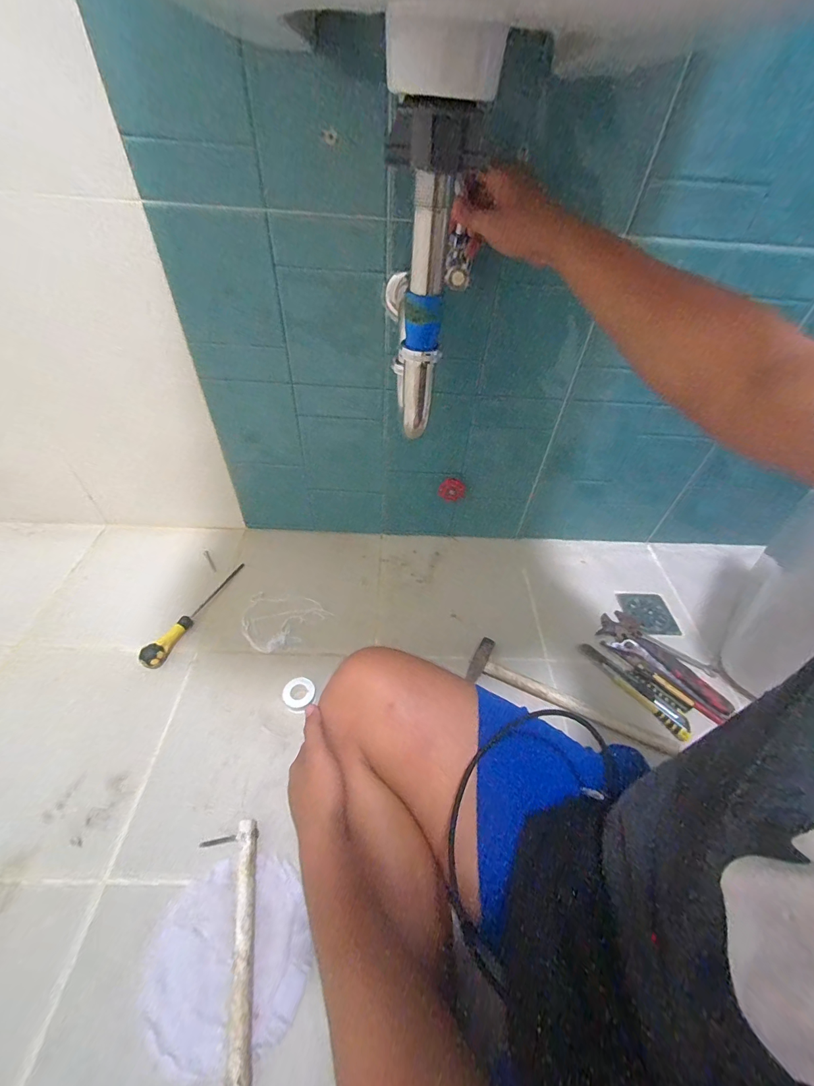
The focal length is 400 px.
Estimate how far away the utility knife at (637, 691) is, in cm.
66.8
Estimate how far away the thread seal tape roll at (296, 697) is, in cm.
62.7
